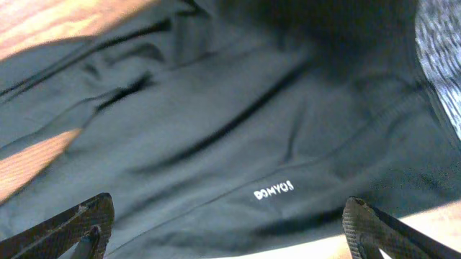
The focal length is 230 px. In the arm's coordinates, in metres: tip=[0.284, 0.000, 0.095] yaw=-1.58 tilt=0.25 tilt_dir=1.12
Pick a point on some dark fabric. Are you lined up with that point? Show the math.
Dark fabric: at (240, 101)
Going straight down, the gripper lands at: (258, 130)
Offset right in the picture: about -0.015 m
Offset up in the picture: about 0.024 m
Picture right, in the arm's axes = (cos(yaw), sin(yaw)) = (cos(-1.58), sin(-1.58)) = (-0.009, -1.000)
Picture up, in the arm's axes = (-sin(yaw), cos(yaw)) = (1.000, -0.009)
Move = offset right * picture right + offset up * picture up = -0.015 * (-0.009, -1.000) + 0.024 * (1.000, -0.009) = (0.024, 0.015) m
Goal = tip + move = (0.284, 0.000) + (0.024, 0.015) = (0.308, 0.015) m
Length of the move = sqrt(0.024^2 + 0.015^2) = 0.028 m
Lined up (within 0.02 m)? 0.028 >= 0.02, so no
